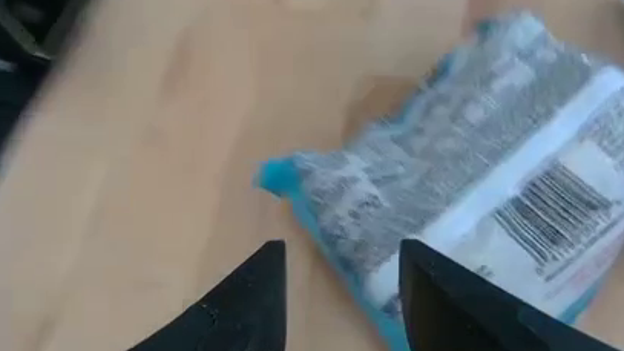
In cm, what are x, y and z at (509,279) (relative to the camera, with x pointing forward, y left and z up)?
(14.6, -5.8, -3.0)

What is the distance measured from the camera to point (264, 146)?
0.732ft

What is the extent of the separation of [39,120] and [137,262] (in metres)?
0.092

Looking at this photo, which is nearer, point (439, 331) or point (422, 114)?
point (439, 331)

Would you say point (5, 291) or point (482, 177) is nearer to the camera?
point (482, 177)

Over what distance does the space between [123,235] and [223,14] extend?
0.413 ft

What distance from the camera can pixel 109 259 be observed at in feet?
0.663

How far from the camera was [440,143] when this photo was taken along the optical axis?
0.566 feet

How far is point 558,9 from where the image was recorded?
25.1 cm

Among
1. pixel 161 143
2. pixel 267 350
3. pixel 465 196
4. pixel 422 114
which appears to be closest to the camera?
pixel 267 350

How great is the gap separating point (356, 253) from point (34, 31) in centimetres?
18.2

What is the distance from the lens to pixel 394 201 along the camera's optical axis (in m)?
0.162

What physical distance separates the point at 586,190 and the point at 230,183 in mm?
134

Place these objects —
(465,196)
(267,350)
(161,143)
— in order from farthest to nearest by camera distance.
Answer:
(161,143)
(465,196)
(267,350)

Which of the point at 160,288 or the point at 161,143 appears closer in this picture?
the point at 160,288

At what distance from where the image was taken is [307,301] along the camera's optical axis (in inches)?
7.55

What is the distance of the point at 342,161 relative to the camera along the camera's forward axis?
17.7 centimetres

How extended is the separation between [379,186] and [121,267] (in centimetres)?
11.0

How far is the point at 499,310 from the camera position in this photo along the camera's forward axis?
0.073 m

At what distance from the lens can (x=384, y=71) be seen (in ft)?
0.783

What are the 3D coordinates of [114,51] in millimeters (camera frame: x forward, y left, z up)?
(252, 101, 64)

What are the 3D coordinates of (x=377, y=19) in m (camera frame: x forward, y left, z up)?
(0.254, -0.033, 0.080)

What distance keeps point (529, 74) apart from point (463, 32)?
0.266ft
